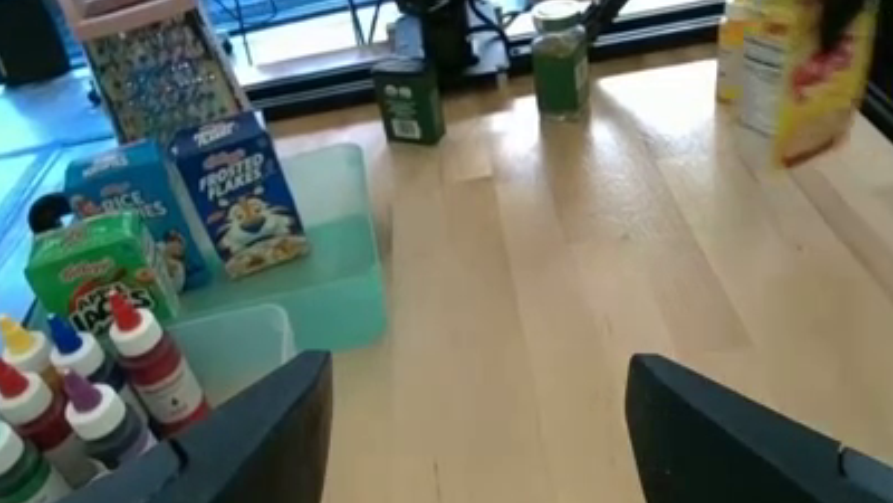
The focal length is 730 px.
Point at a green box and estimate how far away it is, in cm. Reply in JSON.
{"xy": [94, 258], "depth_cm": 46.5}
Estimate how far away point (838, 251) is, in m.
0.506
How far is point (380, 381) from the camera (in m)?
0.495
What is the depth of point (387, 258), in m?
0.597
